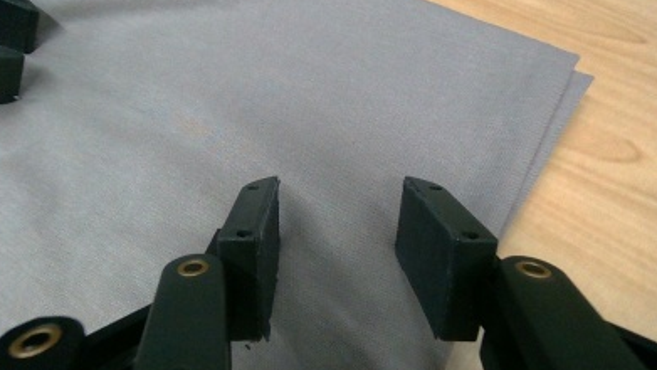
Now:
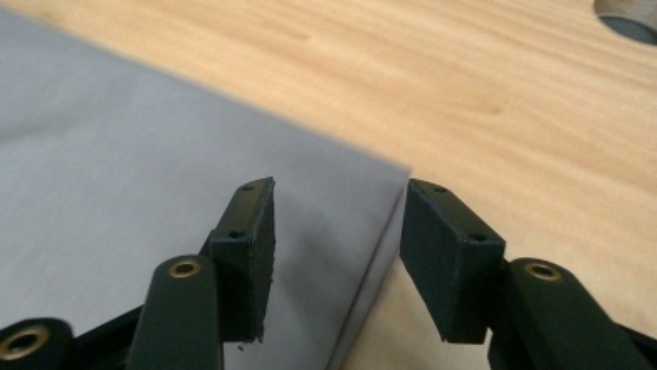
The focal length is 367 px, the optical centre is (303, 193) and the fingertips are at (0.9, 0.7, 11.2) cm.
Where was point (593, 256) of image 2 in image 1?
out of view
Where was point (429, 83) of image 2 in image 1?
[567, 12]
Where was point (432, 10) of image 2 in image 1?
out of view
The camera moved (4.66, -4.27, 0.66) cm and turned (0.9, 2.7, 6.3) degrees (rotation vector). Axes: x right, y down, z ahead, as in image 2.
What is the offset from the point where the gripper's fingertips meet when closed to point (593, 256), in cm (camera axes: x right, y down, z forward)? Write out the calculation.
In image 1: out of view, so can't triangulate
Depth by eye ≈ 12.5 cm
Right of the camera = (x - centre x) · depth / focal length = (593 - 303) · 12.5 / 367 = 9.9 cm
Down from the camera = (y - centre y) · depth / focal length = (256 - 193) · 12.5 / 367 = 2.1 cm
Offset = (right, down, depth) - fingertips = (9.9, 2.1, 12.5) - (0.9, 0.7, 11.2) = (9.0, 1.4, 1.3) cm
If I closed now, would that point be between the fingertips? no
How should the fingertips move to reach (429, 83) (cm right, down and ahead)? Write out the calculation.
In image 1: (567, 12)
Lens distortion: small
With the camera's turn undone = (567, 12) rotated by (-0.9, -2.7, -6.3) degrees = (520, -1)
Shift in x = 520 - 429 = 91 px
Pixels from centre = 520 - 303 = 217 px
Depth = (focal length · move right - pixels from centre · move ahead) / shift = (367 · 4.66 - 217 · 0.66) / 91 = (1710.22 - 143.22) / 91 = 1567 / 91 = 17.2 cm
Right of the camera = (x - centre x) · depth / focal length = (429 - 303) · 17.2 / 367 = 5.9 cm
Down from the camera = (y - centre y) · depth / focal length = (83 - 193) · 17.2 / 367 = -5.2 cm
Offset = (right, down, depth) - fingertips = (5.9, -5.2, 17.2) - (0.9, 0.7, 11.2) = (5.0, -5.9, 6.0) cm
If I closed now, would that point be between the fingertips? no
